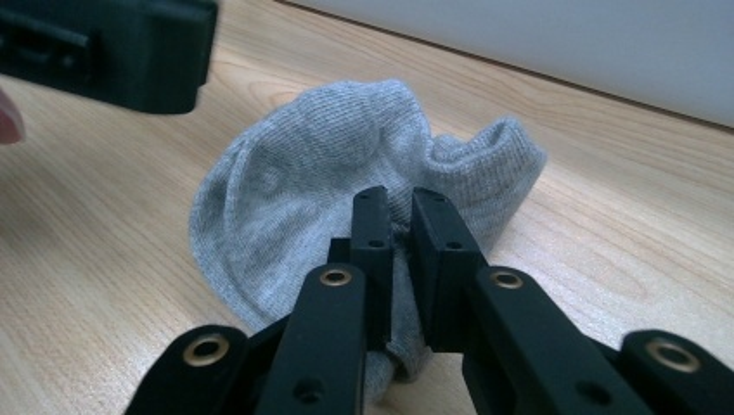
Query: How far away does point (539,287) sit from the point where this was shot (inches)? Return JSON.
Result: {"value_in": 2.6}
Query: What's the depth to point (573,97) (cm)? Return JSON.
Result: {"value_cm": 15.1}
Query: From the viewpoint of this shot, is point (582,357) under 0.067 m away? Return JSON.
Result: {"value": true}
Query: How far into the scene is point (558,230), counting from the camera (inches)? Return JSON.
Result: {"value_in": 4.8}
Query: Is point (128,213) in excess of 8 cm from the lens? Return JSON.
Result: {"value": true}
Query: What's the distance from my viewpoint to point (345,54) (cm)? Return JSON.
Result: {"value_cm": 17.8}
